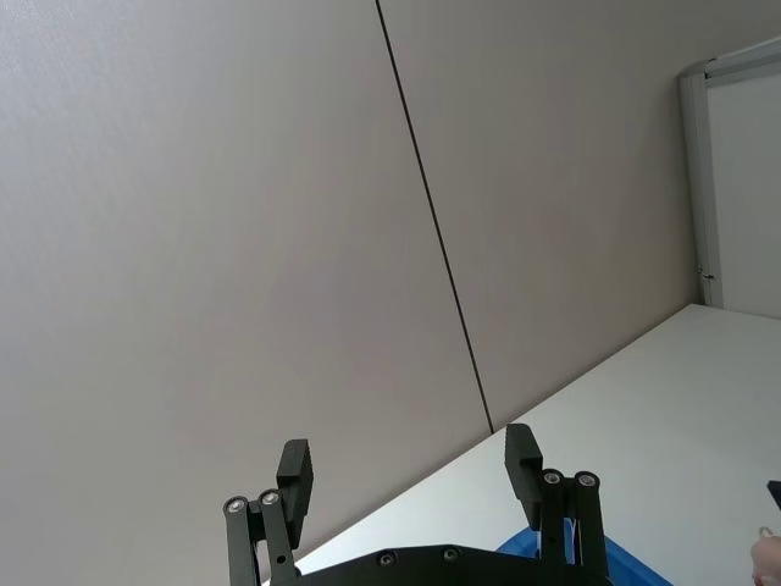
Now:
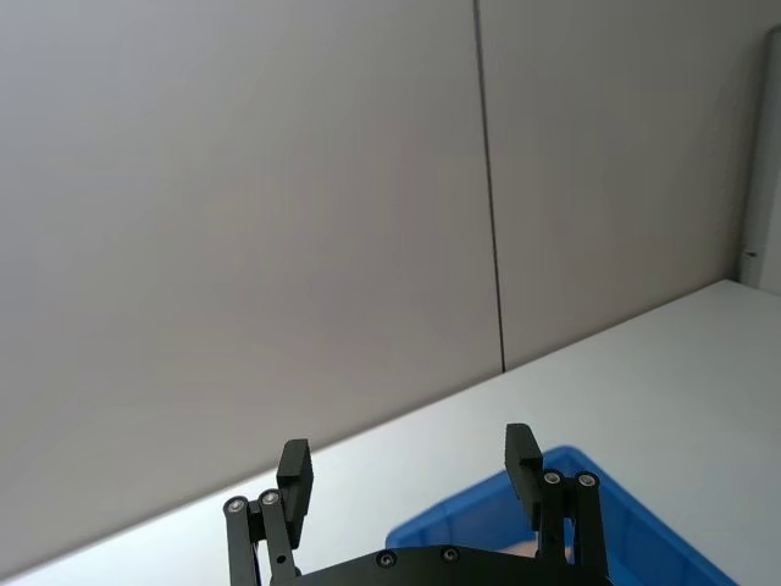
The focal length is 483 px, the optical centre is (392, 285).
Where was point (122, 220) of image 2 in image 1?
[86, 346]
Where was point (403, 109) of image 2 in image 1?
[350, 197]
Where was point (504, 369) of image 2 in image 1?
[493, 430]
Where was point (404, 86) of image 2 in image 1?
[348, 176]
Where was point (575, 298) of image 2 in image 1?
[549, 347]
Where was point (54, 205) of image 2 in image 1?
[14, 344]
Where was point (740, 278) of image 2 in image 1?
[704, 301]
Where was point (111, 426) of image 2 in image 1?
[91, 561]
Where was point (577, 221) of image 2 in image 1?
[537, 273]
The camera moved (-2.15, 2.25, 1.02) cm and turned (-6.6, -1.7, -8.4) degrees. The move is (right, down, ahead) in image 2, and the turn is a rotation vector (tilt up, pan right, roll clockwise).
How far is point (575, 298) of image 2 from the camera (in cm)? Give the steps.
Same point in image 1: (549, 347)
Lens distortion: small
With the camera's turn undone = (549, 347) rotated by (6.6, 1.7, 8.4) degrees = (556, 315)
Parallax in x = 556 - 575 = -19 px
Pixels from centre = 556 - 392 = 164 px
Depth = (focal length * move right - pixels from centre * move ahead) / parallax = (483 * (-2.15) - 164 * 1.02) / (-19) = (-1038.45 - 167.28) / (-19) = -1205.73 / (-19) = 63.5 cm
